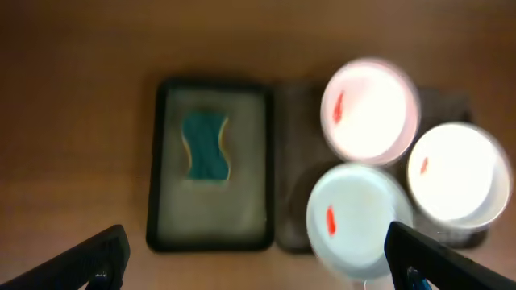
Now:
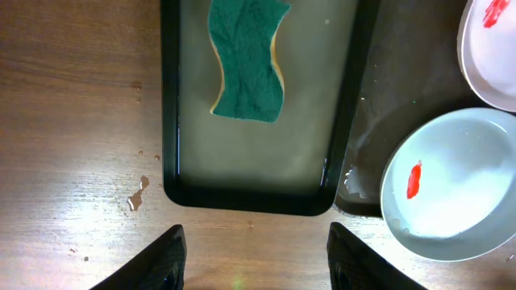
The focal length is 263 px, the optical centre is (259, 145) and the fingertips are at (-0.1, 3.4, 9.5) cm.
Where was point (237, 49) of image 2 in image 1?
[198, 142]
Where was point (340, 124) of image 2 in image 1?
[270, 186]
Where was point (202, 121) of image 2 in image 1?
[176, 192]
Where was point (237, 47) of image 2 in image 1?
[198, 140]
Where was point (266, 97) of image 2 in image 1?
[217, 168]
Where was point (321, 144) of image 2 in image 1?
[260, 202]
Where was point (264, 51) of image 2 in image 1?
[214, 142]
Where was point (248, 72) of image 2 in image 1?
[205, 154]
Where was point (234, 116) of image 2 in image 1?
[197, 179]
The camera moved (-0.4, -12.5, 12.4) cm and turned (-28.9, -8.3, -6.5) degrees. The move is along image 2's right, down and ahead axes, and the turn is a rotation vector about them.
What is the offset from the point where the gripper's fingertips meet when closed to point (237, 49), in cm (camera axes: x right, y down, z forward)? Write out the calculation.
Match in image 1: (198, 142)
Lens distortion: small
With the camera's turn undone = (198, 142) rotated by (28.9, 8.3, 6.5) degrees = (241, -8)
Shift in y = -8 - 49 = -57 px
Pixels from centre = -8 - 145 = -153 px
Depth = (focal length × move down - pixels from centre × move ahead) / shift = (263 × (-12.5) - (-153) × 12.4) / (-57) = (-3287.5 - (-1897.2)) / (-57) = -1390.3 / (-57) = 24.4 cm
Right of the camera = (x - centre x) × depth / focal length = (237 - 259) × 24.4 / 263 = -2.0 cm
Down from the camera = (y - centre y) × depth / focal length = (49 - 145) × 24.4 / 263 = -8.9 cm
From the fingertips = (right, down, depth) - fingertips = (-2.0, -8.9, 24.4) - (-0.1, 3.4, 9.5) = (-1.9, -12.3, 14.9) cm
Would closing now pinch that exact spot? no
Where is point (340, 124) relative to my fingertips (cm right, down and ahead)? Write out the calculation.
Match in image 1: (270, 186)
Lens distortion: small
With the camera's turn undone = (270, 186) rotated by (28.9, 8.3, 6.5) degrees = (314, 52)
Shift in y = 52 - 124 = -72 px
Pixels from centre = 52 - 145 = -93 px
Depth = (focal length × move down - pixels from centre × move ahead) / shift = (263 × (-12.5) - (-93) × 12.4) / (-72) = (-3287.5 - (-1153.2)) / (-72) = -2134.3 / (-72) = 29.6 cm
Right of the camera = (x - centre x) × depth / focal length = (340 - 259) × 29.6 / 263 = 9.1 cm
Down from the camera = (y - centre y) × depth / focal length = (124 - 145) × 29.6 / 263 = -2.4 cm
From the fingertips = (right, down, depth) - fingertips = (9.1, -2.4, 29.6) - (-0.1, 3.4, 9.5) = (9.2, -5.8, 20.1) cm
Would closing now pinch that exact spot? no
